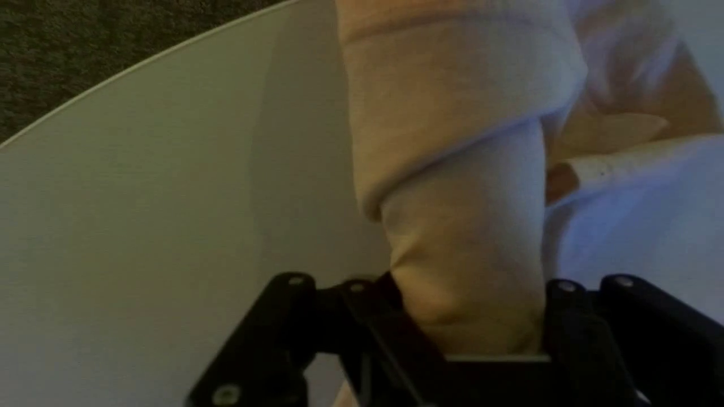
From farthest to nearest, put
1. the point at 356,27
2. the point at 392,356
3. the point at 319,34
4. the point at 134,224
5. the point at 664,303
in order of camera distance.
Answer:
the point at 134,224
the point at 319,34
the point at 356,27
the point at 664,303
the point at 392,356

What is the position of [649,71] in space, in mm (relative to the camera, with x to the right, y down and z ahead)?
(124, -58, 180)

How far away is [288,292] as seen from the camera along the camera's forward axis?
0.12 m

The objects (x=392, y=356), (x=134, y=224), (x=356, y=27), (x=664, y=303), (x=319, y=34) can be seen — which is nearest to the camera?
(x=392, y=356)

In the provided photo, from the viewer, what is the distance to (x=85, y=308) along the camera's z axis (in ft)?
0.77

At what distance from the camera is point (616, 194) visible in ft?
0.60

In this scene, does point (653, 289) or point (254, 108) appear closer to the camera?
point (653, 289)

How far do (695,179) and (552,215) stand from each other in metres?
0.08

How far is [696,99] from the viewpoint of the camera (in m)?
0.18

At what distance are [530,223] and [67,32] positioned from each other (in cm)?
109.8

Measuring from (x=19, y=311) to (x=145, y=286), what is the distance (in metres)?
0.08

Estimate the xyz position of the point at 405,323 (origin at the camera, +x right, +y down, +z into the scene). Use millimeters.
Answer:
(10, 28, 99)

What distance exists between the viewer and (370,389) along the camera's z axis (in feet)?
0.34

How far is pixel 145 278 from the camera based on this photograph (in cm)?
22.9

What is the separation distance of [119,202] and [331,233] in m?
0.11

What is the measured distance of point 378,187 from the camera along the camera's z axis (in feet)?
0.43

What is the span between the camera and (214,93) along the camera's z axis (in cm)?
20.2

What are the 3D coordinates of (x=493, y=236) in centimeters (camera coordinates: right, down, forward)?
(3.8, 0.9, 12.3)

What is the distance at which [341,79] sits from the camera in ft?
0.65

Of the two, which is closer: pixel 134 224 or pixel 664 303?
pixel 664 303

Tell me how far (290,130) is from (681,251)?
20.0 cm

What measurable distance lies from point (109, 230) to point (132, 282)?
0.101ft

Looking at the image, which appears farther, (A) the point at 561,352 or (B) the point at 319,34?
(B) the point at 319,34
